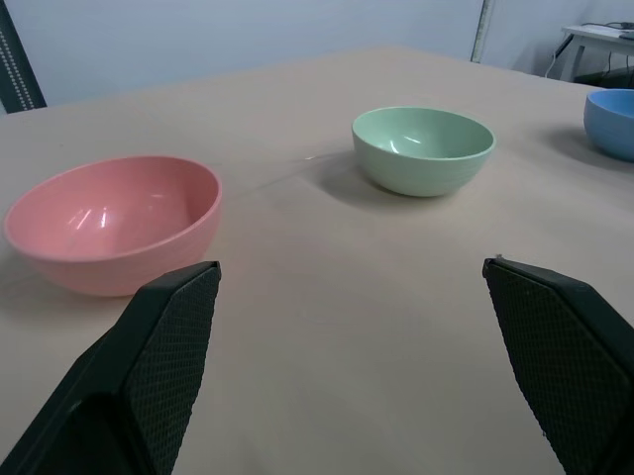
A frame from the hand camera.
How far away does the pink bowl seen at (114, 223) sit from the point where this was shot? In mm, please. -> I'd estimate 302 millimetres.
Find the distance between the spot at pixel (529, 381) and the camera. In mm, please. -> It's about 86 millimetres away.
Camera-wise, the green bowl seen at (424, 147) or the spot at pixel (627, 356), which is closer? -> It's the spot at pixel (627, 356).
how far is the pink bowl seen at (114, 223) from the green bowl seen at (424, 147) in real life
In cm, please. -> It comes to 30.8 centimetres.
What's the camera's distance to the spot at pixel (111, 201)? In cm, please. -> Somewhere near 31.0 centimetres.
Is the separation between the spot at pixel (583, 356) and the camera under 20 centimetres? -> Yes
